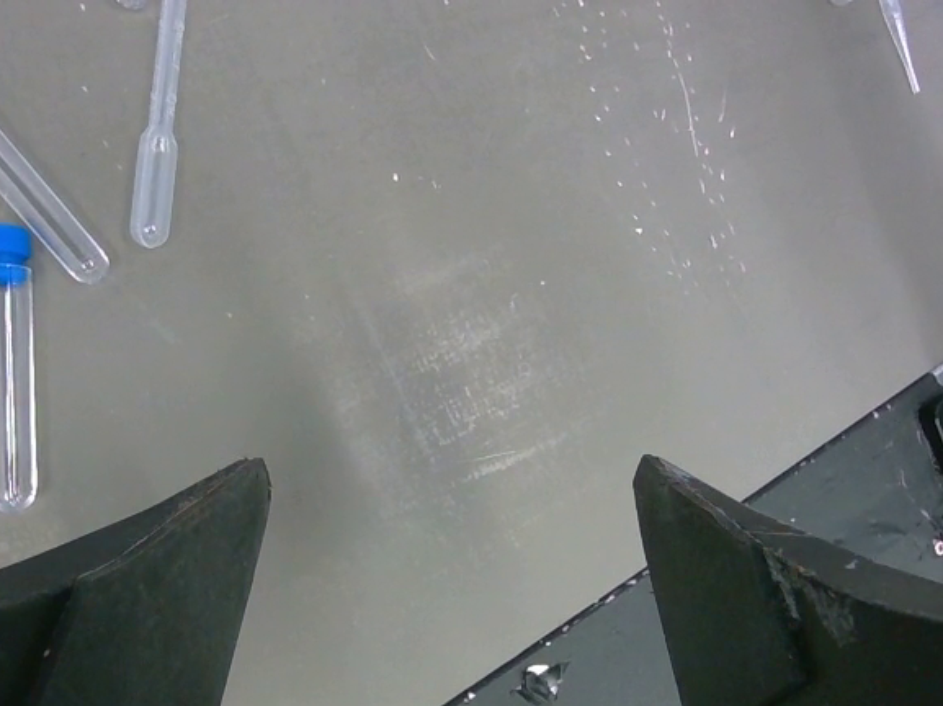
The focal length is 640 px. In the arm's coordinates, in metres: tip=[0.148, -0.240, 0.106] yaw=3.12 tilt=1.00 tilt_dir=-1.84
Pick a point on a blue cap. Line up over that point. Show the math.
Blue cap: pixel (5, 241)
Where the gripper would land: (362, 465)
Gap right in the image ≈ -0.115 m
Gap up in the image ≈ 0.070 m
Image right, in the arm's axes = (cos(yaw), sin(yaw)) = (cos(3.12), sin(3.12)) = (-1.000, 0.022)
Image up, in the arm's axes = (-sin(yaw), cos(yaw)) = (-0.022, -1.000)
Move = gap right × image right + gap up × image up = -0.115 × (-1.000, 0.022) + 0.070 × (-0.022, -1.000) = (0.113, -0.073) m
Target = tip + move = (0.148, -0.240) + (0.113, -0.073) = (0.261, -0.313) m
Length of the move = √(0.113² + (-0.073)²) = 0.135 m
Lined up before the move (within 0.02 m)? 0.135 ≥ 0.02, so no
